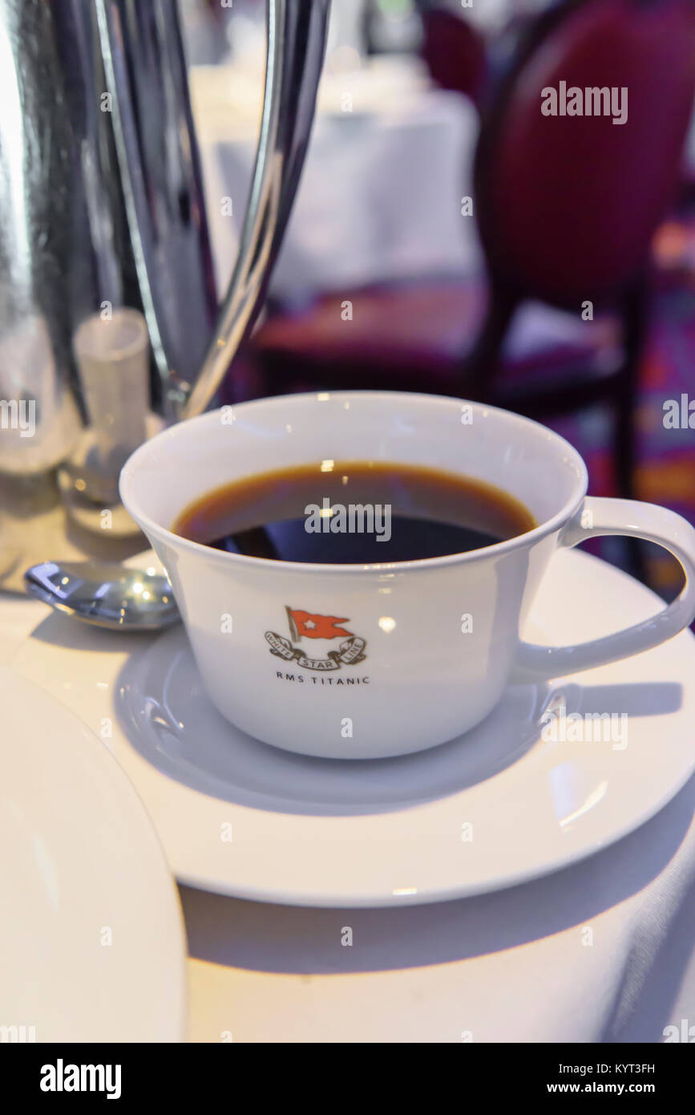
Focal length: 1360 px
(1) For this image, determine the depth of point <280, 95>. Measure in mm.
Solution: 314 mm.
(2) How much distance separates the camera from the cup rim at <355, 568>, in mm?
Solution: 267 mm.
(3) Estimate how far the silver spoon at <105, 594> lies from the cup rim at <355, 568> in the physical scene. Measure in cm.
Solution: 9.1 cm.
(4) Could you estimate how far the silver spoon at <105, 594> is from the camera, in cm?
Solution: 33.4 cm.
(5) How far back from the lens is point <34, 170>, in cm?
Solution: 32.1 cm.
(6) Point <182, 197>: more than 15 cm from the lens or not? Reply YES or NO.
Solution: YES.
